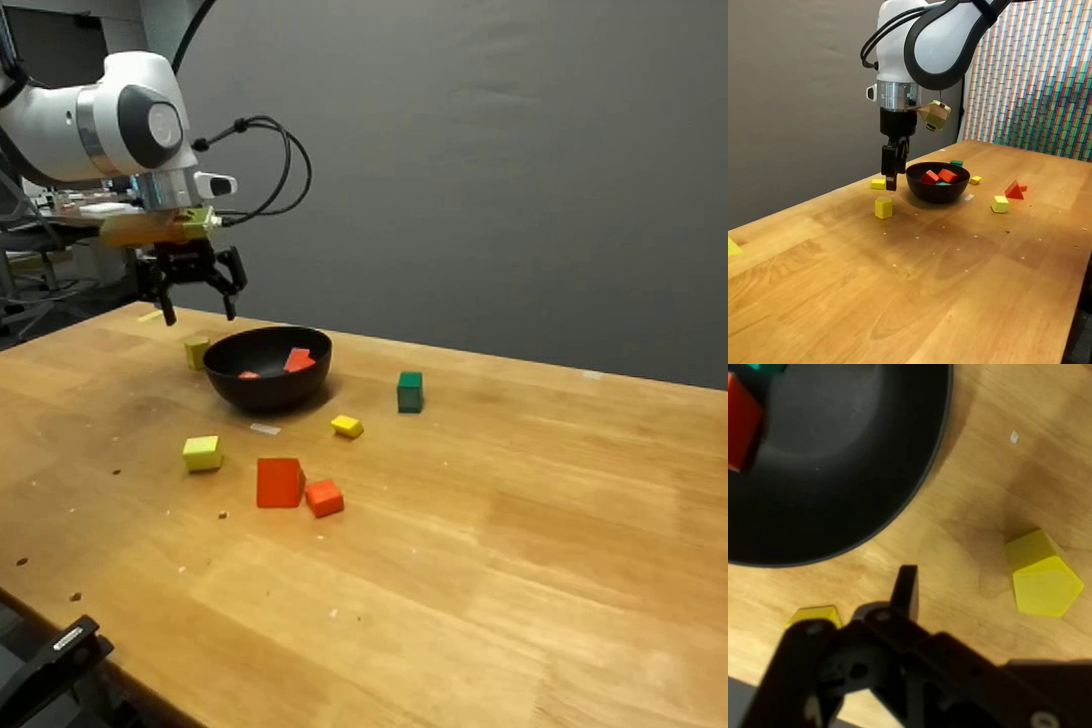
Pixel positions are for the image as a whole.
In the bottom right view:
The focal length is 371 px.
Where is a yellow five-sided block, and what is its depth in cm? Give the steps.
Pixel: (1047, 587)
Endpoints: (1013, 540), (1063, 614)
Span in the image = √((1063 − 1013)² + (614 − 540)²) = 89 px
True span ≈ 5.2 cm
Depth = focal length × true span / span in the image = 371 × 5.2 / 89 = 21.7 cm
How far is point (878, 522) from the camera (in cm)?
16.7
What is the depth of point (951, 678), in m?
0.081
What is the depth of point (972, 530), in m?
0.234
